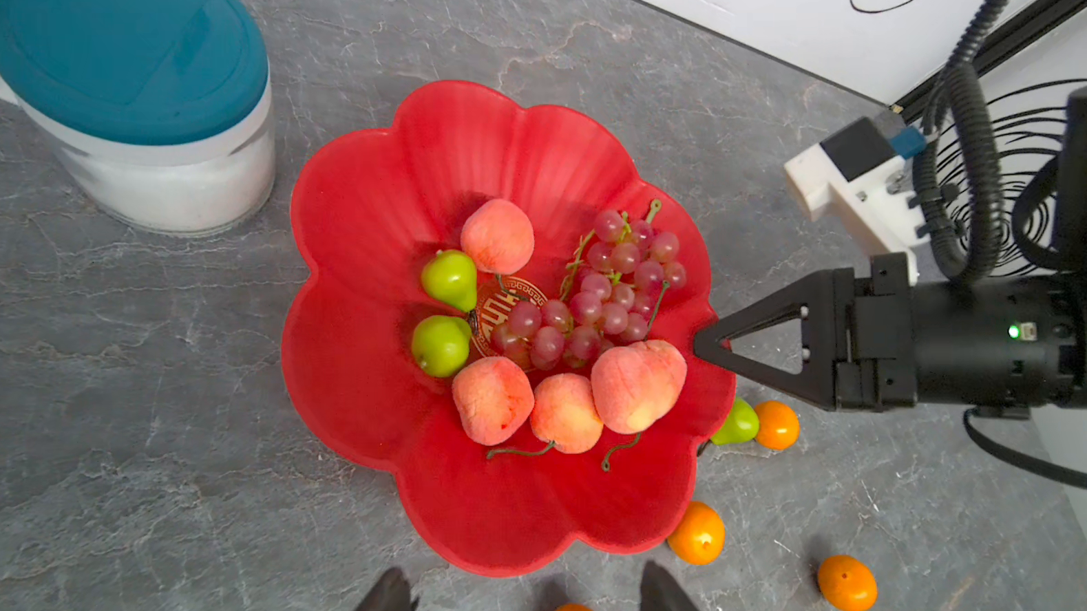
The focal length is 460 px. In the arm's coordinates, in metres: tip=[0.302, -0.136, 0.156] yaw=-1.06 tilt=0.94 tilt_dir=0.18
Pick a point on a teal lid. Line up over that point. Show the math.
Teal lid: at (121, 67)
Where the gripper would land: (393, 558)
Offset right in the picture ≈ -0.127 m
Offset up in the picture ≈ 0.155 m
Picture right, in the arm's axes = (cos(yaw), sin(yaw)) = (cos(-1.06), sin(-1.06)) = (0.489, -0.872)
Picture up, in the arm's axes = (-sin(yaw), cos(yaw)) = (0.872, 0.489)
Move = offset right × picture right + offset up × picture up = -0.127 × (0.489, -0.872) + 0.155 × (0.872, 0.489) = (0.073, 0.187) m
New position = tip + move = (0.302, -0.136) + (0.073, 0.187) = (0.375, 0.051) m
Length of the move = √(0.073² + 0.187²) = 0.201 m
Lined up before the move (within 0.02 m)? 0.201 ≥ 0.02, so no
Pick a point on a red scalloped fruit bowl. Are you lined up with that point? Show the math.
Red scalloped fruit bowl: at (480, 146)
Where the gripper would land: (393, 558)
Offset right in the picture ≈ 0.023 m
Offset up in the picture ≈ 0.214 m
Picture right, in the arm's axes = (cos(yaw), sin(yaw)) = (cos(-1.06), sin(-1.06)) = (0.489, -0.872)
Picture up, in the arm's axes = (-sin(yaw), cos(yaw)) = (0.872, 0.489)
Move = offset right × picture right + offset up × picture up = 0.023 × (0.489, -0.872) + 0.214 × (0.872, 0.489) = (0.198, 0.085) m
New position = tip + move = (0.302, -0.136) + (0.198, 0.085) = (0.500, -0.051) m
Length of the move = √(0.198² + 0.085²) = 0.215 m
Lined up (within 0.02 m)? 0.215 ≥ 0.02, so no
